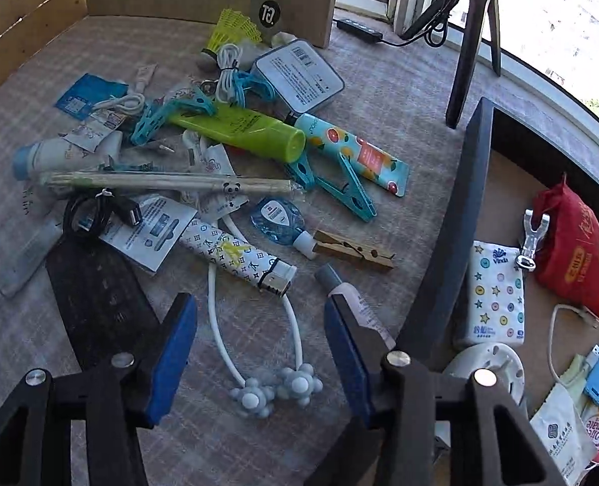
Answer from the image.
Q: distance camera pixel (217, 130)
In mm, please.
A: 233 millimeters
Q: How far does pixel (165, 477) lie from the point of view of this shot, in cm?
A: 15.3 centimeters
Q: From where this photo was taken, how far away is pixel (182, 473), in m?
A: 0.156 meters
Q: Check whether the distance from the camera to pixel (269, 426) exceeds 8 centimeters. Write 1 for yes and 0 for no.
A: 1
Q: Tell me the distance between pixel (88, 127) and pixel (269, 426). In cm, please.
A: 30.0 centimeters
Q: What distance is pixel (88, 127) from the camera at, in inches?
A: 9.2 inches
